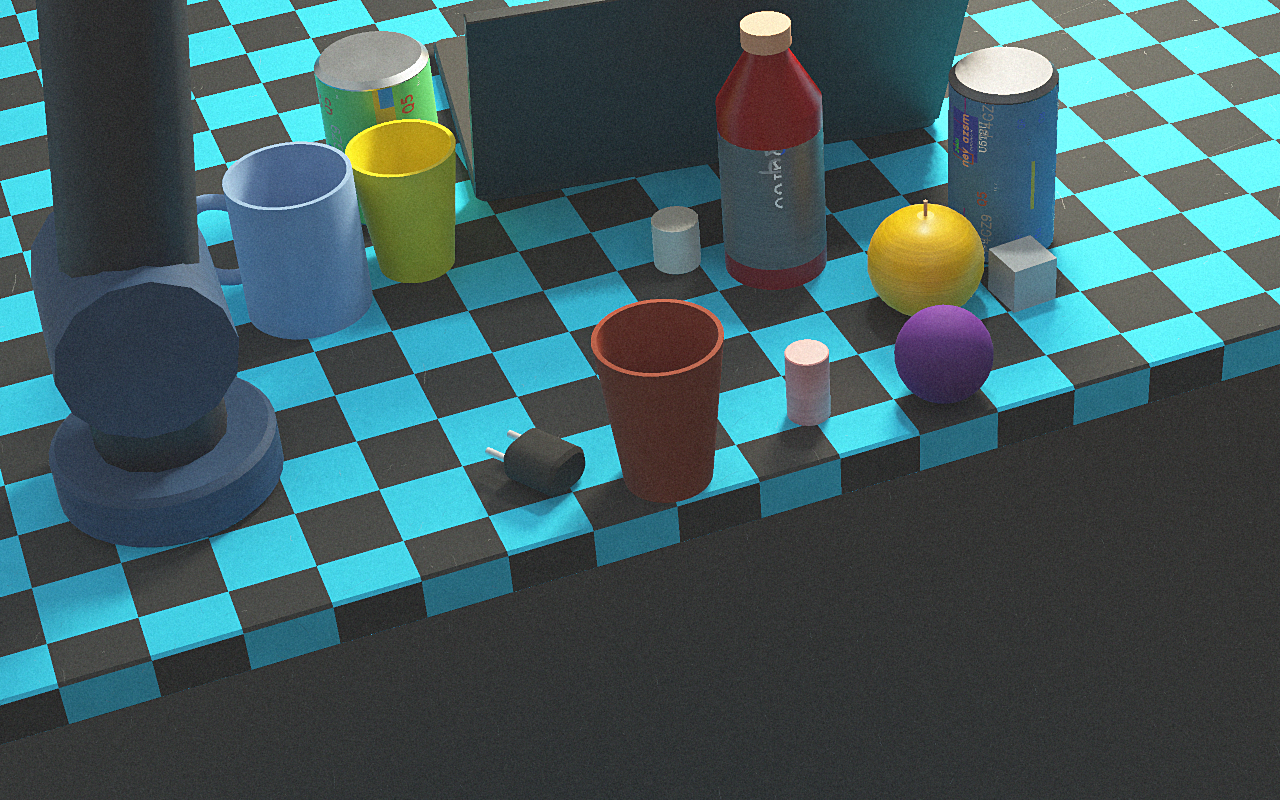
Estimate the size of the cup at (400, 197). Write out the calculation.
Physical size ~ 10.2 cm
Endpoints: (400, 120), (400, 281)
Size in the image = 281 - 120 = 161 px
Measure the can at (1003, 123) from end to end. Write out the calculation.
Physical size ~ 11.9 cm
Endpoints: (1003, 47), (1003, 243)
Size in the image = 243 - 47 = 196 px
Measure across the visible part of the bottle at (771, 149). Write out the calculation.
Physical size ~ 6.3 cm
Endpoints: (718, 152), (823, 148)
Size in the image = sqrt((823 - 718)**2 + (152 - 148)**2) = 105 px
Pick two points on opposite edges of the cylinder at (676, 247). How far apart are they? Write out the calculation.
Physical size ~ 4.2 cm
Endpoints: (673, 206), (678, 273)
Size in the image = sqrt((678 - 673)**2 + (273 - 206)**2) = 67 px
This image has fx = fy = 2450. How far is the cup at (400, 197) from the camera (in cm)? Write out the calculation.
Distance = focal length * physical size / size in the image = 2450 * 10.2 / 161 = 155.2 cm
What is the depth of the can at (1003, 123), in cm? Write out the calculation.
Distance = focal length * physical size / size in the image = 2450 * 11.9 / 196 = 148.8 cm
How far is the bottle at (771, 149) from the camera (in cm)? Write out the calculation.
Distance = focal length * physical size / size in the image = 2450 * 6.3 / 105 = 147.0 cm
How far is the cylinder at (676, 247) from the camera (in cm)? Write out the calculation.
Distance = focal length * physical size / size in the image = 2450 * 4.2 / 67 = 153.6 cm
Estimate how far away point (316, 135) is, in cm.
171.5
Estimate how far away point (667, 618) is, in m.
2.543
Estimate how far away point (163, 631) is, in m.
1.306
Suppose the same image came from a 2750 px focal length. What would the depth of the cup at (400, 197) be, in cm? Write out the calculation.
Distance = focal length * physical size / size in the image = 2750 * 10.2 / 161 = 174.2 cm
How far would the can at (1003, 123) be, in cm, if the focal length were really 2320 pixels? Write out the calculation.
Distance = focal length * physical size / size in the image = 2320 * 11.9 / 196 = 140.9 cm
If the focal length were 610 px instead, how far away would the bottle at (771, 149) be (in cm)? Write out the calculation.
Distance = focal length * physical size / size in the image = 610 * 6.3 / 105 = 36.6 cm
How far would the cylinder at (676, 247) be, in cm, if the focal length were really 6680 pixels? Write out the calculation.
Distance = focal length * physical size / size in the image = 6680 * 4.2 / 67 = 418.7 cm
